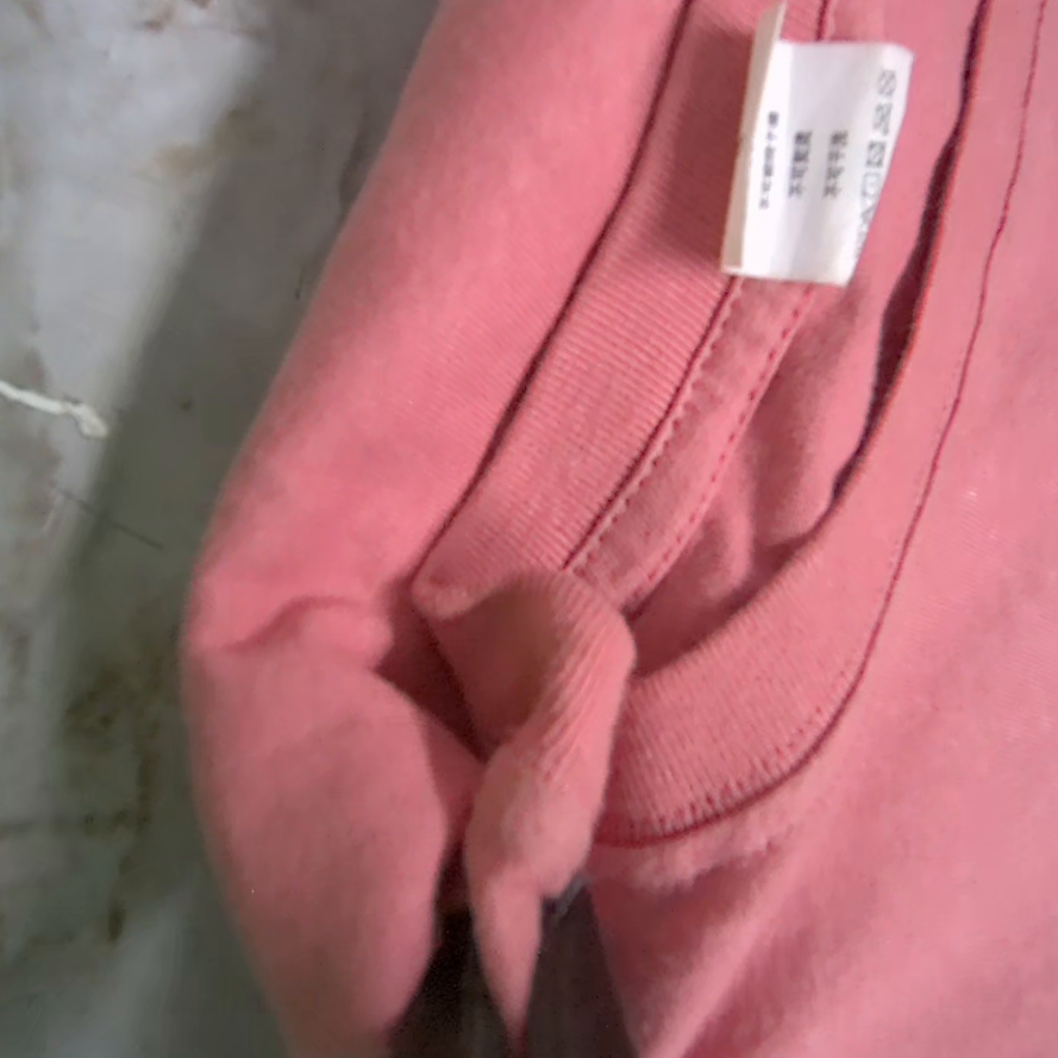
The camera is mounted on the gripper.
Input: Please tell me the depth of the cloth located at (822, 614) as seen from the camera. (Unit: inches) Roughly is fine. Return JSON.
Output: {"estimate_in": 4}
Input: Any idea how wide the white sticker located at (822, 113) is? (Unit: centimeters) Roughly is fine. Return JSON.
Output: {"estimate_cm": 2}
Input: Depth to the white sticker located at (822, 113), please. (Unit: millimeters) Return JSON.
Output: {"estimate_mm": 98}
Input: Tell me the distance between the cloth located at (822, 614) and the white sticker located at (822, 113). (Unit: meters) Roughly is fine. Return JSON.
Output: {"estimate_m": 0.06}
